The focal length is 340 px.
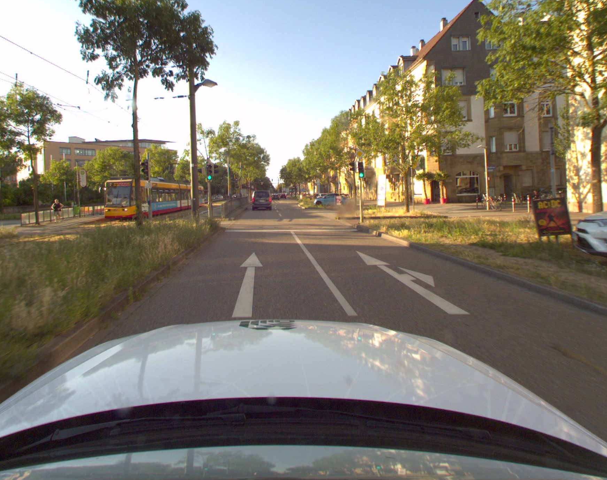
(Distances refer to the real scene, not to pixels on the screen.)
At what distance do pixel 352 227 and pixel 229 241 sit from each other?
6.80 metres

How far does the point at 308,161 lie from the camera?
43194 mm

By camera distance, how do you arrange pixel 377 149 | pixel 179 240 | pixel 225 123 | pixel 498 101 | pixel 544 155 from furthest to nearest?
pixel 544 155, pixel 225 123, pixel 377 149, pixel 498 101, pixel 179 240

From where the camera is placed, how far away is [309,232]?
548 inches

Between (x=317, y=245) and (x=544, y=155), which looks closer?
(x=317, y=245)

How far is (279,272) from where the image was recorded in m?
6.82

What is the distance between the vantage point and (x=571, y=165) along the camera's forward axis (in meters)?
20.9

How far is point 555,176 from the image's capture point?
9019 millimetres

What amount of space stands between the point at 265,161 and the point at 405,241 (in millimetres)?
49876

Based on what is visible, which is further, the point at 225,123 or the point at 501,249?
the point at 225,123

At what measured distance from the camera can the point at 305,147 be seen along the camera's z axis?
45439mm

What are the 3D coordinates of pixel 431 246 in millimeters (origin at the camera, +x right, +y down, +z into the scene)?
(3296, 127, 9530)

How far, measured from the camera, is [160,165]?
42.1 meters

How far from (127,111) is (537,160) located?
4094 centimetres

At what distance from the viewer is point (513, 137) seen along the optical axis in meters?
35.8

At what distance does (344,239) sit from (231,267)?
5453 mm

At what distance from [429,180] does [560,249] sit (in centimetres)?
3004

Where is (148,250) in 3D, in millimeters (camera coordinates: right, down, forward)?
(-3420, 230, 7159)

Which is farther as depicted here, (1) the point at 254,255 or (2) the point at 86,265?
(1) the point at 254,255

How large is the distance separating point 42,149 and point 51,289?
67.1 ft

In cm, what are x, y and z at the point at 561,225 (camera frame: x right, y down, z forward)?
(616, -41, 908)

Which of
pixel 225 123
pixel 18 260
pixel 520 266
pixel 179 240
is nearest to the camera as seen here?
pixel 18 260

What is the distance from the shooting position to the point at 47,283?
13.6 feet
